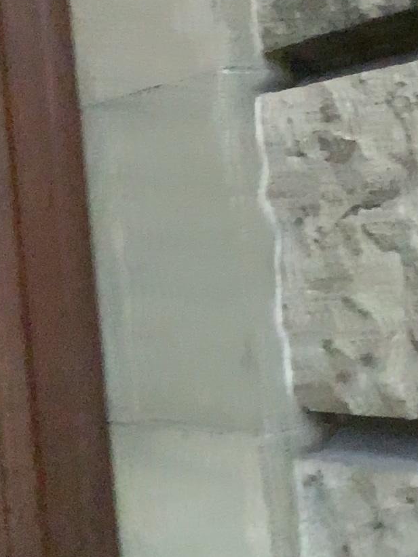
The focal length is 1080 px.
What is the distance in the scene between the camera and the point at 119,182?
1.67 m

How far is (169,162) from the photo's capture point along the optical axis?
1.56 meters

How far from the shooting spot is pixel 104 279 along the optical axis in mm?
1733

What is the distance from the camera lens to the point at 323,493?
1489 millimetres

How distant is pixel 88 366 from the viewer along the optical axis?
1783 millimetres

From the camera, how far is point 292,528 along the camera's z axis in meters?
1.53

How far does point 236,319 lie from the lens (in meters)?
1.49

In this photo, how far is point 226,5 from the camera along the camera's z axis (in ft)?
4.91

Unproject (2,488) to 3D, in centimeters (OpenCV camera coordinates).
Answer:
(-31, 31, 172)

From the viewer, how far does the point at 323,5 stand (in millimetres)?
1386
